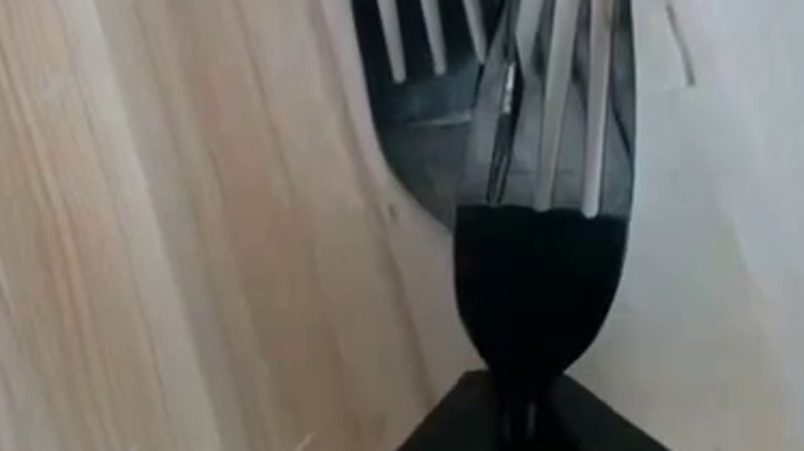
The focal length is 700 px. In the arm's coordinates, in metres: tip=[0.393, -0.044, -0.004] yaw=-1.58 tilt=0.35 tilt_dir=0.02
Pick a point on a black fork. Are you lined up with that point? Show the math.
Black fork: pixel (544, 153)
Going straight down, the gripper lands at: (515, 401)
Gap right in the picture ≈ 0.003 m
Gap up in the picture ≈ 0.036 m
Picture right, in the arm's axes = (cos(yaw), sin(yaw)) = (cos(-1.58), sin(-1.58)) = (-0.009, -1.000)
Picture up, in the arm's axes = (-sin(yaw), cos(yaw)) = (1.000, -0.009)
Move = gap right × picture right + gap up × picture up = 0.003 × (-0.009, -1.000) + 0.036 × (1.000, -0.009) = (0.036, -0.003) m
Target = tip + move = (0.393, -0.044) + (0.036, -0.003) = (0.429, -0.047) m
Length of the move = √(0.036² + (-0.003)²) = 0.036 m
Lined up (within 0.02 m)? 0.036 ≥ 0.02, so no
